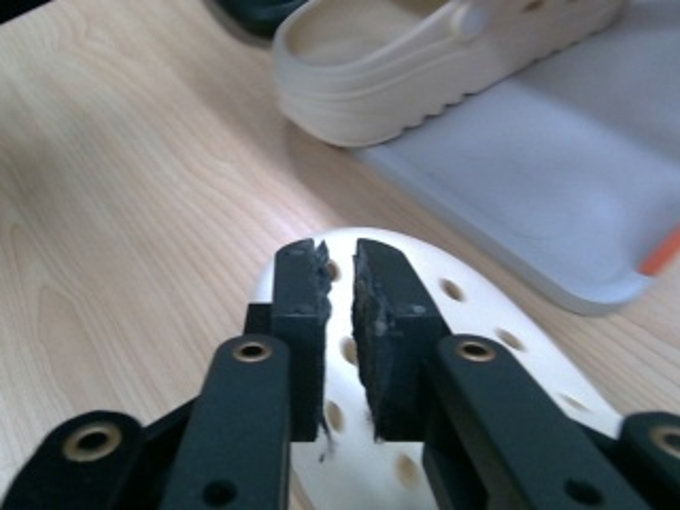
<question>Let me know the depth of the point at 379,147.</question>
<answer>From the viewpoint of this photo, the point at 379,147 is 26.9 centimeters away.</answer>
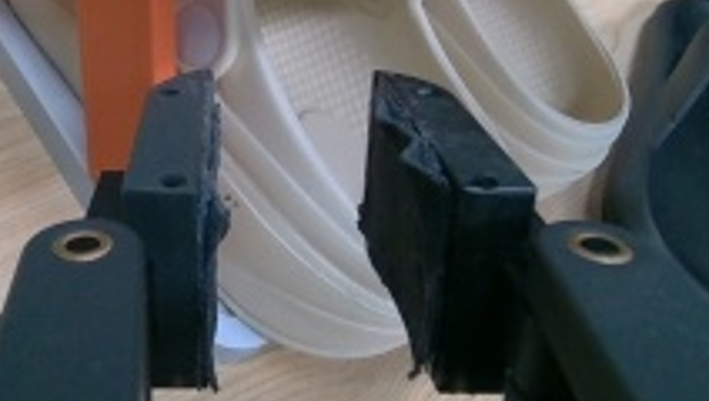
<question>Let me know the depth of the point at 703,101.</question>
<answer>From the viewpoint of this photo, the point at 703,101 is 42.4 centimeters away.</answer>
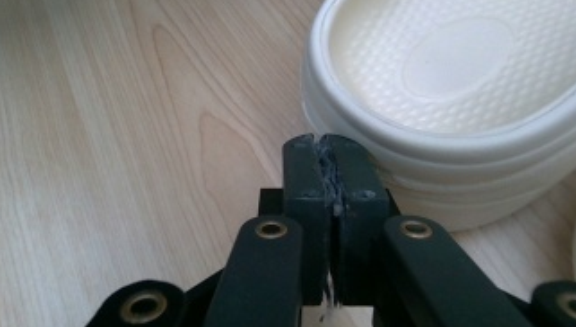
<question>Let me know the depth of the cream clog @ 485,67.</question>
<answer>From the viewpoint of this photo, the cream clog @ 485,67 is 13.5 centimeters away.</answer>
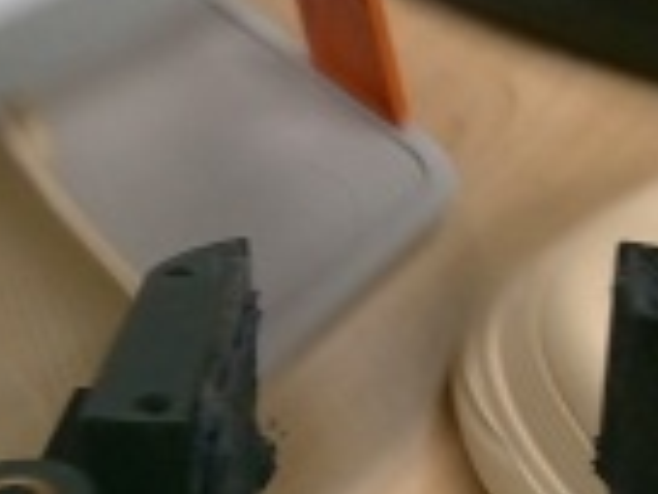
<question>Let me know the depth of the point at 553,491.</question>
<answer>From the viewpoint of this photo, the point at 553,491 is 24.9 centimeters away.</answer>
